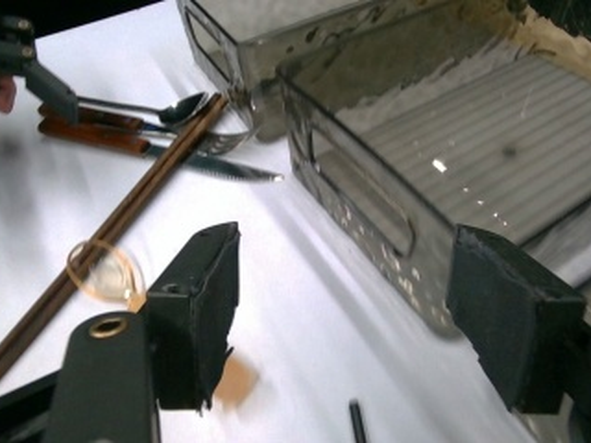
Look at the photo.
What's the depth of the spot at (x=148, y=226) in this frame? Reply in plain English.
Close to 10.1 inches.
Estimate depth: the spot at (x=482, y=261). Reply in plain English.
Around 3.3 inches.
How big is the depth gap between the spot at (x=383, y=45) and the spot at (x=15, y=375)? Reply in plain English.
It's 1.7 inches farther away.
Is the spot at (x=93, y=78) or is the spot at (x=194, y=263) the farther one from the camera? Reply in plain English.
Probably the spot at (x=93, y=78).
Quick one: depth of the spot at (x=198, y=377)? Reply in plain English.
Maybe 2.8 inches.
